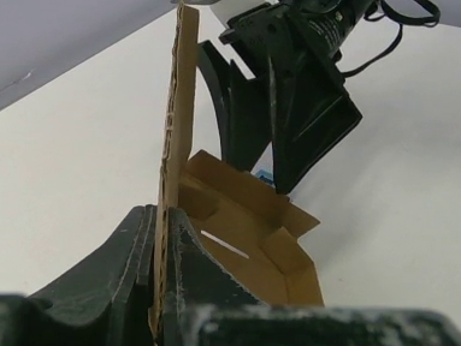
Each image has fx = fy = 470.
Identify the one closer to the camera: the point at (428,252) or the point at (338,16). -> the point at (338,16)
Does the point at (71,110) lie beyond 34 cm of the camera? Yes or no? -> yes
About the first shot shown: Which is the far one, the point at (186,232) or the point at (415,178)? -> the point at (415,178)
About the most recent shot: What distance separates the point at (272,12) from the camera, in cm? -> 31.4 cm
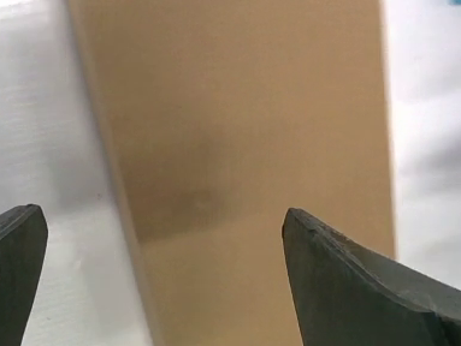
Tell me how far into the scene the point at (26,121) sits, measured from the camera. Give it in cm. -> 17.8 cm
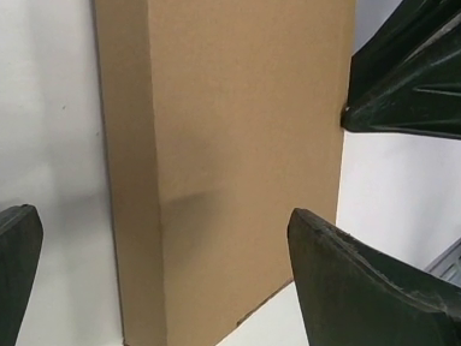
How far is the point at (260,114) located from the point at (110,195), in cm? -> 6.4 cm
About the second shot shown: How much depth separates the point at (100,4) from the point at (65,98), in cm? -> 3.3 cm
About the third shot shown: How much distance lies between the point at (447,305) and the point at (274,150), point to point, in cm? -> 11.8 cm
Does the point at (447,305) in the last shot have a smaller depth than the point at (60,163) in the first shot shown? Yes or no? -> yes
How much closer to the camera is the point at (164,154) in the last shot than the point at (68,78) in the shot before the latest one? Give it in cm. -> 4.0 cm
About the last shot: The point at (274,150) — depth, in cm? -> 19.2 cm
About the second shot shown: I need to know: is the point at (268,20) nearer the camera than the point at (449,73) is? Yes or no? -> yes
